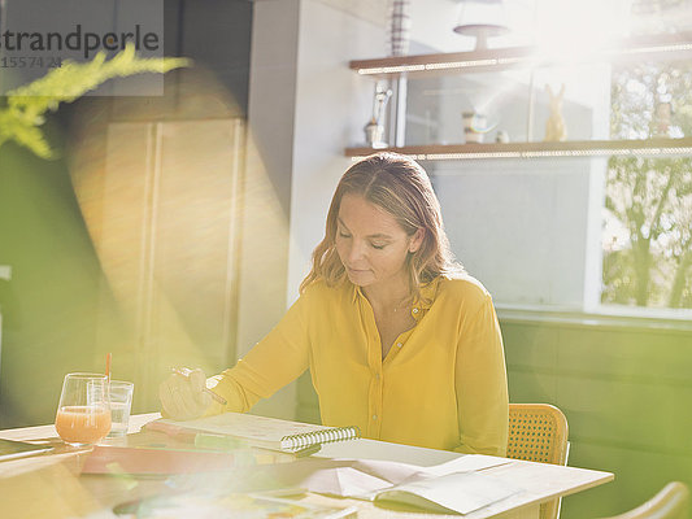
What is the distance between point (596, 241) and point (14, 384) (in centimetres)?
279

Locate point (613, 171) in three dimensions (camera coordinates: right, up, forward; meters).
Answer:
(1.17, 0.38, 4.01)

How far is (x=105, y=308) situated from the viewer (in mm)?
4679

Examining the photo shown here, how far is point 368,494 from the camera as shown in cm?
122

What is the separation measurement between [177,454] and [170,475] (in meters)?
0.08

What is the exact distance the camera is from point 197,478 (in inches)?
50.3

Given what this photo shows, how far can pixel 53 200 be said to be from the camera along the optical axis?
4.60 metres

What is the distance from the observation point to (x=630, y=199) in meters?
3.95

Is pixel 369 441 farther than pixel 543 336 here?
No

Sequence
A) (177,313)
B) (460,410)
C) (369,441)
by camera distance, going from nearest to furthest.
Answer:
(369,441)
(460,410)
(177,313)

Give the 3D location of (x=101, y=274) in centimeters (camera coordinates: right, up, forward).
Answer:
(-125, -8, 470)

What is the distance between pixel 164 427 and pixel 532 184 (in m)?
2.88

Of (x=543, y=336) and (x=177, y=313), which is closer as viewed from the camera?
(x=543, y=336)

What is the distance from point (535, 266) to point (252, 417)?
2.64m

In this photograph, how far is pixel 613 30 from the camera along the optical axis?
4.03 m

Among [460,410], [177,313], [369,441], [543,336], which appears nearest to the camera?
[369,441]

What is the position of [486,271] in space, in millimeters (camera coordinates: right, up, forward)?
(660, -58, 4297)

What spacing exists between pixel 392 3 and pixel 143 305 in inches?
75.7

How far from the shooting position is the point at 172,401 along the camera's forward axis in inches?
66.9

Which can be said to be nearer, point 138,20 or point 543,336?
point 543,336

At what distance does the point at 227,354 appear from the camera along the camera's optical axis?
4386 mm

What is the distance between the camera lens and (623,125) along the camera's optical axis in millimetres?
3925

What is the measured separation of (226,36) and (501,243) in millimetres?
1692
